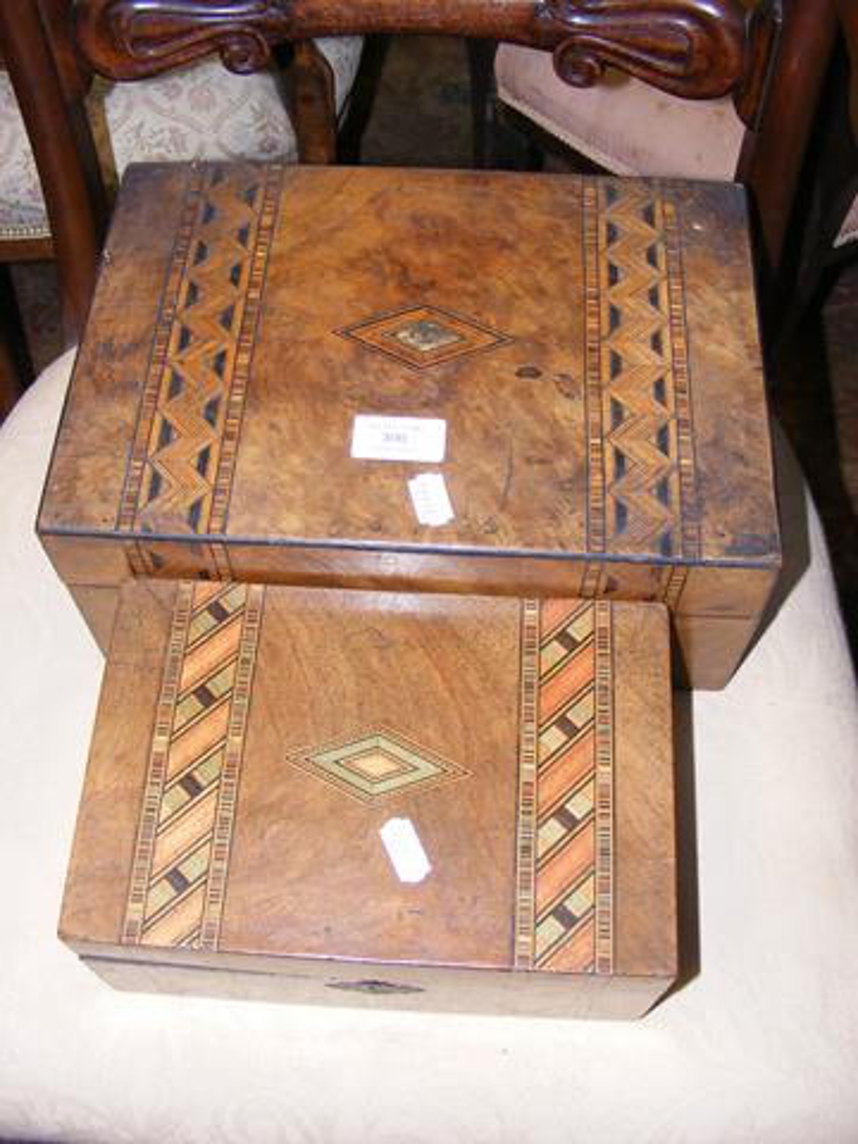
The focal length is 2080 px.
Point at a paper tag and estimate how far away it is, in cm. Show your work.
Location: (399, 437)
Edges: (353, 437), (444, 439)
Size in the image = sqrt((444 - 353)^2 + (439 - 437)^2) = 91 px
Physical size: about 4.6 cm
Distance from the camera = focal length * physical size / size in the image = 2080 * 4.6 / 91 = 105.1 cm
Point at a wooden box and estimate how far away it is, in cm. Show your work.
Location: (446, 337)
Edges: (82, 372), (761, 415)
Size in the image = sqrt((761 - 82)^2 + (415 - 372)^2) = 680 px
Physical size: about 34.9 cm
Distance from the camera = focal length * physical size / size in the image = 2080 * 34.9 / 680 = 106.8 cm
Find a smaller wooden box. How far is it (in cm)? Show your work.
Location: (380, 801)
Edges: (84, 792), (670, 811)
Size in the image = sqrt((670 - 84)^2 + (811 - 792)^2) = 586 px
Physical size: about 28.0 cm
Distance from the camera = focal length * physical size / size in the image = 2080 * 28.0 / 586 = 99.4 cm
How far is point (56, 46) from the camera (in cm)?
114.7
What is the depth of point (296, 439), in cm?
104.8
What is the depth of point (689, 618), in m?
1.061
